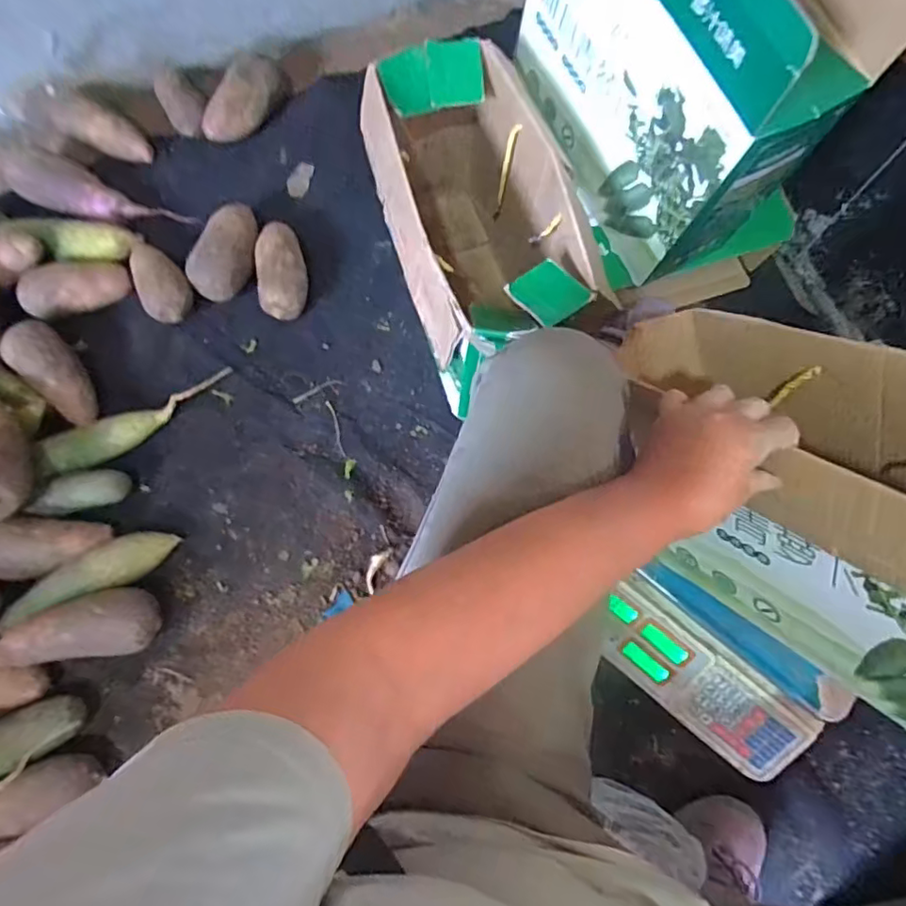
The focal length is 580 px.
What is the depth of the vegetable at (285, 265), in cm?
84.2
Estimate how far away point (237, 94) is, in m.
0.880
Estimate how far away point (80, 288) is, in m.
0.796
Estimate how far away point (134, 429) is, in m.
0.747
